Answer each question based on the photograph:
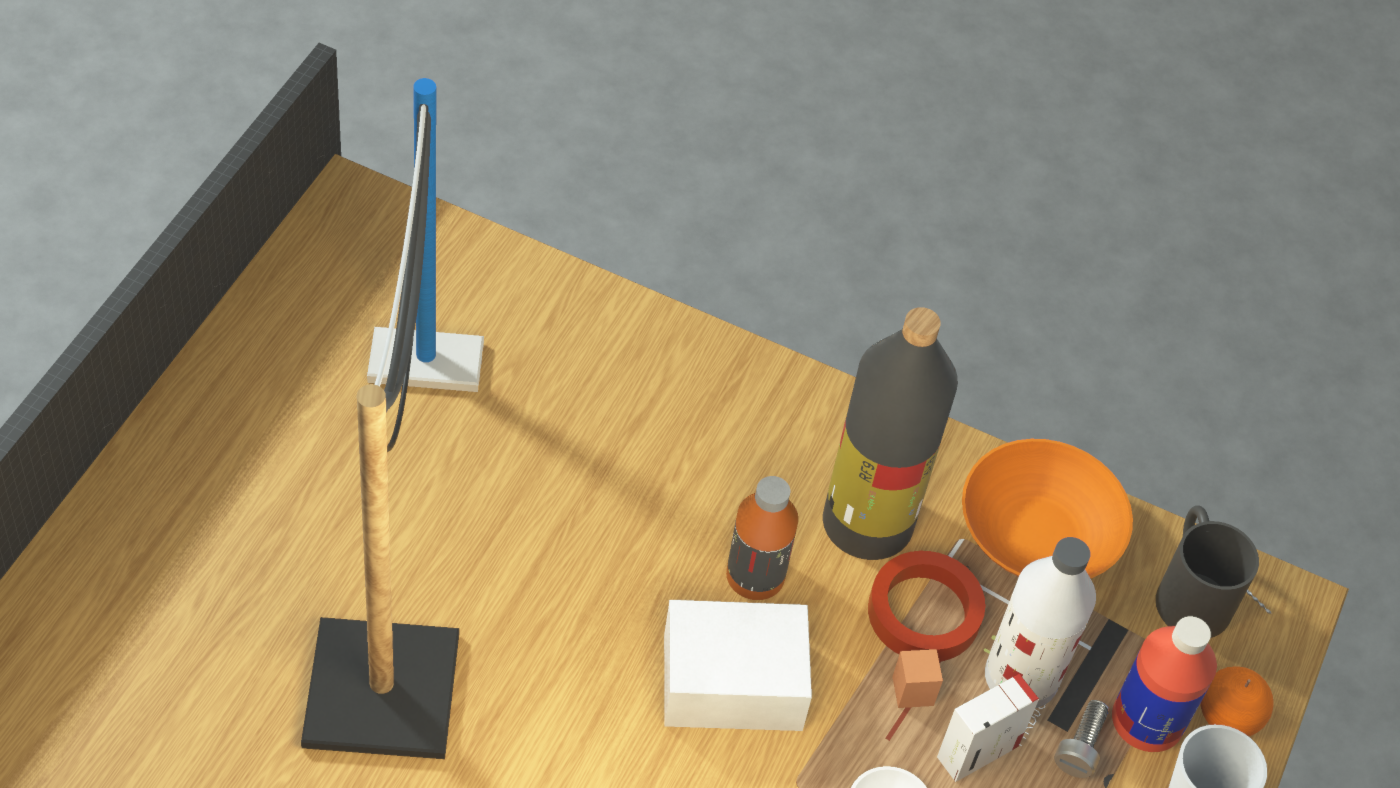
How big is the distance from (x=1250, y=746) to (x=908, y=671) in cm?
30.1

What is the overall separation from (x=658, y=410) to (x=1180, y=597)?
20.78 inches

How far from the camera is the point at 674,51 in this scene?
3.69 m

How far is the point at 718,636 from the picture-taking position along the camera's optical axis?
2079 mm

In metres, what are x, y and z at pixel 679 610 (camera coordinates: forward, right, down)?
(2.091, -0.018, 0.192)

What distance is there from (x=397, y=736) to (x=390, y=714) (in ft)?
0.07

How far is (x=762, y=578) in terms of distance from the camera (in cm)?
214.8

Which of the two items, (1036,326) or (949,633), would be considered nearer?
(949,633)

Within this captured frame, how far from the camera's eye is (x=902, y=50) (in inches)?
147.28

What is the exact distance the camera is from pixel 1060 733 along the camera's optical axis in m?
2.12

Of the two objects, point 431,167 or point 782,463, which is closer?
point 431,167

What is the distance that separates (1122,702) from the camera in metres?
2.11

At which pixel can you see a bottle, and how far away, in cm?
[1044,621], 201.6 cm

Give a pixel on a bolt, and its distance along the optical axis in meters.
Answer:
[1081, 746], 2.075 meters

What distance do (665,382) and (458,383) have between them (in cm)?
20.3

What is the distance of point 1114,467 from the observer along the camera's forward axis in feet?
10.82

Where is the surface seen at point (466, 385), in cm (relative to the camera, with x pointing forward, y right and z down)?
(227.9, -22.6, -0.8)

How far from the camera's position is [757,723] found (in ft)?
6.86

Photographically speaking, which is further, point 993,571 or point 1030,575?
point 993,571
